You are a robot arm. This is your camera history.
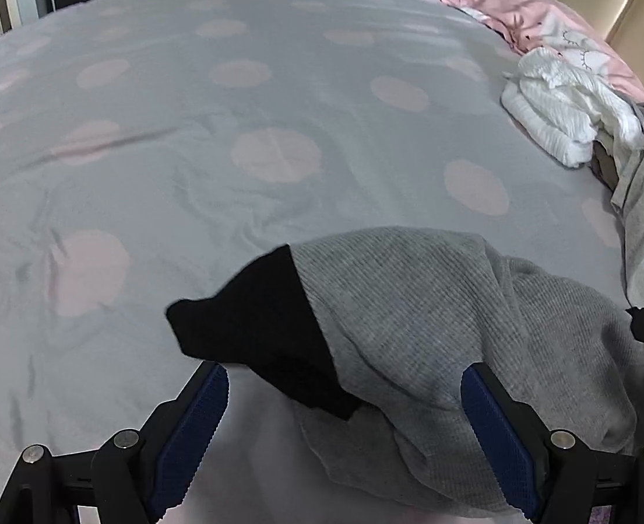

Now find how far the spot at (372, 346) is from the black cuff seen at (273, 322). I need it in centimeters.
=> 4.6
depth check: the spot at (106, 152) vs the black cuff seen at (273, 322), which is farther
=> spot at (106, 152)
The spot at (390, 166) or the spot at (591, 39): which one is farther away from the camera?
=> spot at (591, 39)
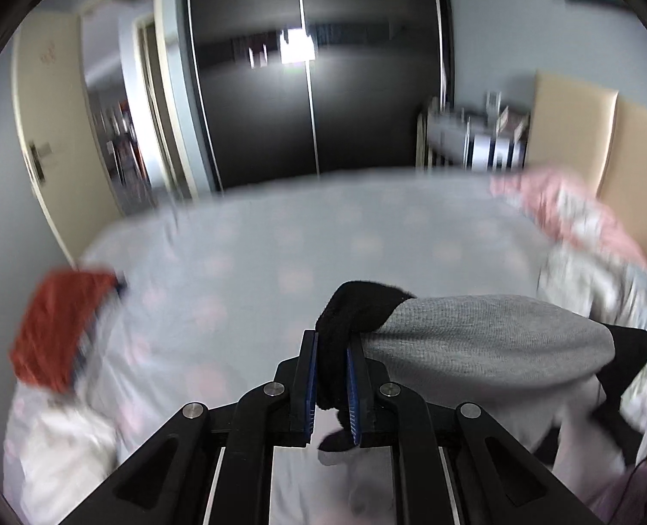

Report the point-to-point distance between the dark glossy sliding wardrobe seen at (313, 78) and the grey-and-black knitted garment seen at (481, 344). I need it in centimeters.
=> 156.1
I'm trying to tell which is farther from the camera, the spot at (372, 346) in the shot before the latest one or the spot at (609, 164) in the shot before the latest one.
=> spot at (609, 164) in the shot before the latest one
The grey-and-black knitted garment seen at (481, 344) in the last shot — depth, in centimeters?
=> 12.9
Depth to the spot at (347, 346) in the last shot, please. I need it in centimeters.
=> 10.4
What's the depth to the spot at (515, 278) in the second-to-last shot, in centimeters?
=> 17.5
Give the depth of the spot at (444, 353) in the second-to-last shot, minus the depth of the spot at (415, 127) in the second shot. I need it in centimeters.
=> -130.3
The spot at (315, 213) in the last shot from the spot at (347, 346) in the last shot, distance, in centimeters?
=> 61.1
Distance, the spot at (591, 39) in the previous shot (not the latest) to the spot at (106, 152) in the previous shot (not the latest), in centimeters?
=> 89.5
